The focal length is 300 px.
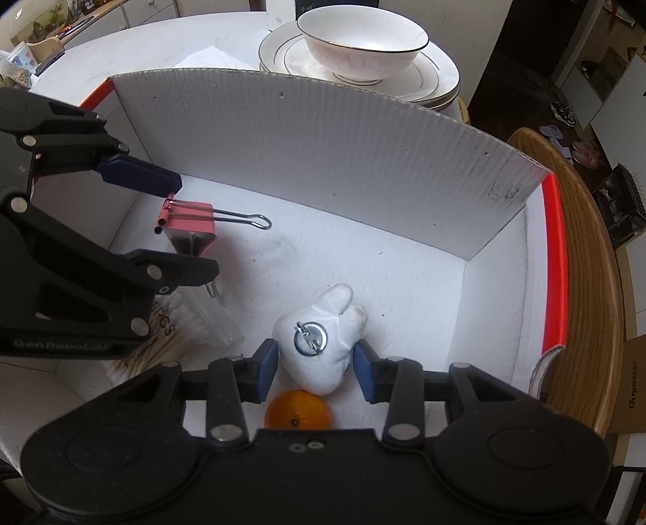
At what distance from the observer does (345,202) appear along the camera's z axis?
0.199 metres

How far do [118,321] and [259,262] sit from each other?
0.126m

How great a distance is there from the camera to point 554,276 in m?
0.092

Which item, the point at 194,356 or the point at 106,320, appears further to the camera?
the point at 194,356

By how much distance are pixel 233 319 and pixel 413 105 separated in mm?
161

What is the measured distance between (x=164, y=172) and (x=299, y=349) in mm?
128

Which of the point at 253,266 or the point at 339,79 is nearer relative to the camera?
the point at 253,266

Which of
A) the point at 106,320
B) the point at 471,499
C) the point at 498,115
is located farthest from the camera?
the point at 498,115

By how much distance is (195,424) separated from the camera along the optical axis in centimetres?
15.9

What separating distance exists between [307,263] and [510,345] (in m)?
0.137

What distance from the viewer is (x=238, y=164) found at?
7.76 inches

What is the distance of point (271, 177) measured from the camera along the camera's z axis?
0.655 ft

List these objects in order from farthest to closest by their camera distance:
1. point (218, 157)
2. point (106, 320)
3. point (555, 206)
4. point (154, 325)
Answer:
point (218, 157)
point (154, 325)
point (555, 206)
point (106, 320)

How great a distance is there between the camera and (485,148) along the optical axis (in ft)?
0.387

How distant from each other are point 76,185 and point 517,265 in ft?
0.887

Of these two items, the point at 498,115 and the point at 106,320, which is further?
the point at 498,115

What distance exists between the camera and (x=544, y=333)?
0.289 feet

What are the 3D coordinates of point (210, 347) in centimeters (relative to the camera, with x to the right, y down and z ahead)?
(-6.7, 4.6, 18.1)

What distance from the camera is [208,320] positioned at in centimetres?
17.6

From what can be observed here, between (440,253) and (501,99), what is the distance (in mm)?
2024

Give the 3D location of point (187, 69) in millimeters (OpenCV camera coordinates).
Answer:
(-72, -116, 128)

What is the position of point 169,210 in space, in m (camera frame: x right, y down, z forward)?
(-0.082, -0.037, 0.152)

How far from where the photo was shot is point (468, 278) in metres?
0.194
